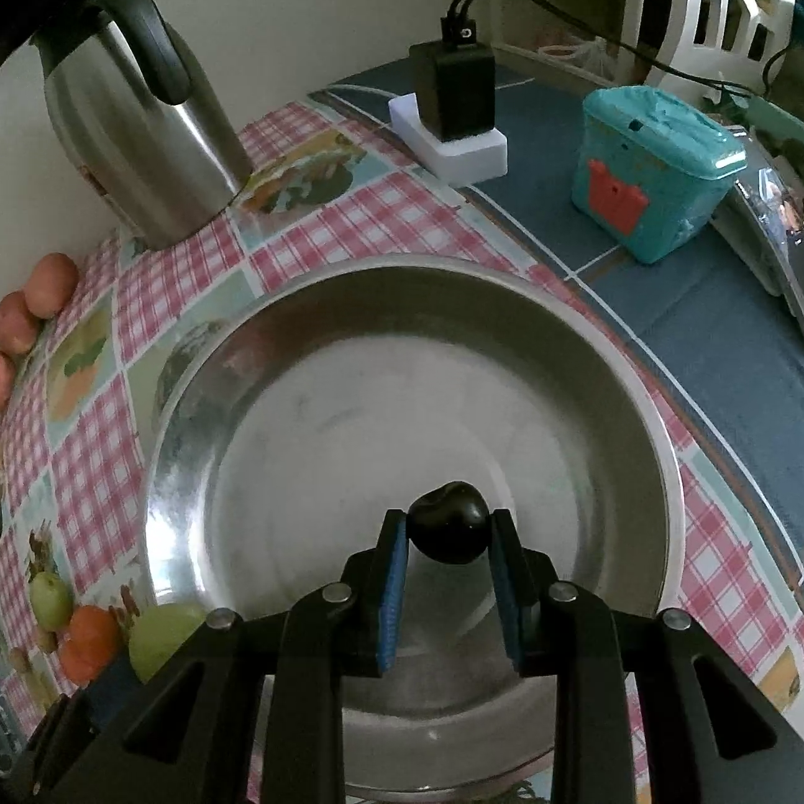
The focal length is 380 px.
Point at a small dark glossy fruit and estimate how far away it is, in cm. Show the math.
Pixel: (450, 522)
Edge pixels: (414, 545), (488, 508)
Span in the image = √((488 − 414)² + (545 − 508)²) = 83 px
True span ≈ 2.5 cm
Depth = focal length × true span ÷ span in the image = 380 × 2.5 ÷ 83 = 11.4 cm
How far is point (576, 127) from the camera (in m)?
0.229
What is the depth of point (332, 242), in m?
0.203
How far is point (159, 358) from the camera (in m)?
0.194
